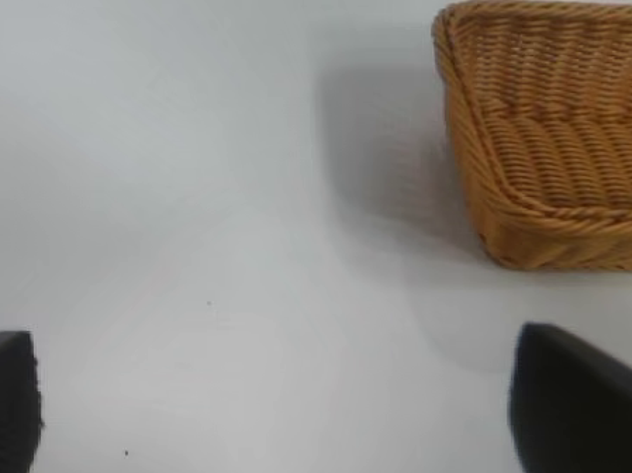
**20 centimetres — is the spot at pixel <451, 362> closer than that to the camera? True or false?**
false

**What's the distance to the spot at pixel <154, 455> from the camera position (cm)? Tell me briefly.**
Maybe 36.7 centimetres.

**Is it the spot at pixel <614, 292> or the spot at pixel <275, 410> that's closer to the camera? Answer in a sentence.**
The closer one is the spot at pixel <275, 410>.

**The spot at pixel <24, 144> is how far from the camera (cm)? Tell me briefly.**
48.4 centimetres, roughly.

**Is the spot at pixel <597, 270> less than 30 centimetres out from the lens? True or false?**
false

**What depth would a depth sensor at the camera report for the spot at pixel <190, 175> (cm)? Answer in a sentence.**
Its depth is about 48.4 centimetres.

